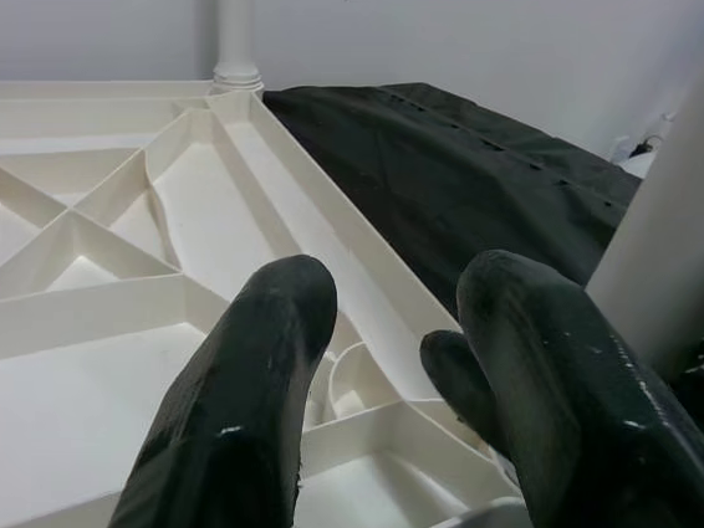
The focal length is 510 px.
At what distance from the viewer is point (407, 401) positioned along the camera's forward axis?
191mm

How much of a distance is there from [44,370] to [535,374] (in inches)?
8.24

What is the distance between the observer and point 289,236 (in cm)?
30.5

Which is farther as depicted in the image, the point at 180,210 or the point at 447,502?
the point at 180,210

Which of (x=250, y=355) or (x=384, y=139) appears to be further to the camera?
(x=384, y=139)

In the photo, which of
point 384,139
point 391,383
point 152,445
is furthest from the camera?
point 384,139

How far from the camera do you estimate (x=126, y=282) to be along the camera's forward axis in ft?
0.762

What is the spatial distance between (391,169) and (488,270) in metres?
0.359

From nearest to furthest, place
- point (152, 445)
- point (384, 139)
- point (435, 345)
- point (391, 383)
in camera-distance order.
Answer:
1. point (152, 445)
2. point (435, 345)
3. point (391, 383)
4. point (384, 139)

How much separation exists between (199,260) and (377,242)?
0.326ft

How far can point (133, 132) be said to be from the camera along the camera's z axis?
42.8 cm

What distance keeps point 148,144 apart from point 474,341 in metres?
0.346

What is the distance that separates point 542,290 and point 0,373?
21.8 centimetres

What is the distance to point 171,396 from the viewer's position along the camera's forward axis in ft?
0.213

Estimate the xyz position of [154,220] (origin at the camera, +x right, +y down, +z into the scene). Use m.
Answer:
(-0.122, -0.027, 0.315)

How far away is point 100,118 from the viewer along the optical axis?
1.382ft

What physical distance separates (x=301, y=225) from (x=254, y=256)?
45 millimetres

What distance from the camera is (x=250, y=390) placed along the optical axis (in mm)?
62

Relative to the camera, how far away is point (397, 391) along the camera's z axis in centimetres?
20.6

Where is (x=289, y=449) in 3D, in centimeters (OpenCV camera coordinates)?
(-0.8, 2.3, 6.5)

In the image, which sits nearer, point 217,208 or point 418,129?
point 217,208

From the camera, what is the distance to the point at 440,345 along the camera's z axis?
14.2 cm

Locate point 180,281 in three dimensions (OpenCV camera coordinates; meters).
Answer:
(-0.081, 0.008, 0.242)
